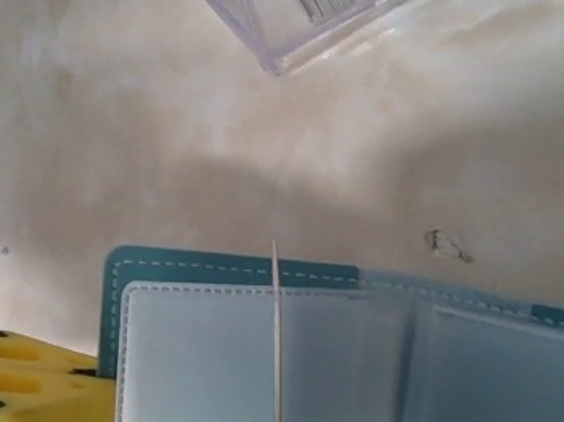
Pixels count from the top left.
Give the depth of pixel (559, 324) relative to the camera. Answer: approximately 12.4 centimetres
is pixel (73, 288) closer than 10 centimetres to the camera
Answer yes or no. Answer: no
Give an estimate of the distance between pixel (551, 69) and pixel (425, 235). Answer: approximately 4.2 centimetres
